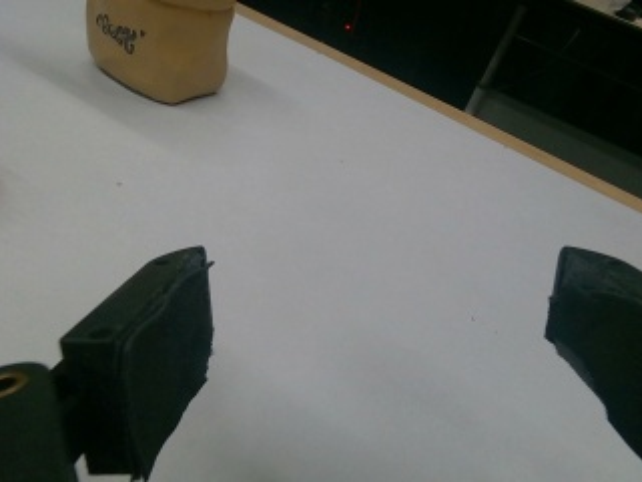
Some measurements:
nearer the camera, the point at 151,21 or the point at 145,233 = the point at 145,233
further back: the point at 632,159 or the tan cup seen at 161,47 = the point at 632,159
measured depth of the point at 390,221 = 24 centimeters
larger camera distance the point at 542,95 or the point at 448,372 = the point at 542,95
estimated 3D distance, the tan cup seen at 161,47 to the point at 390,221 = 16 centimeters
the point at 632,159 ↔ the point at 151,21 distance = 164 centimeters
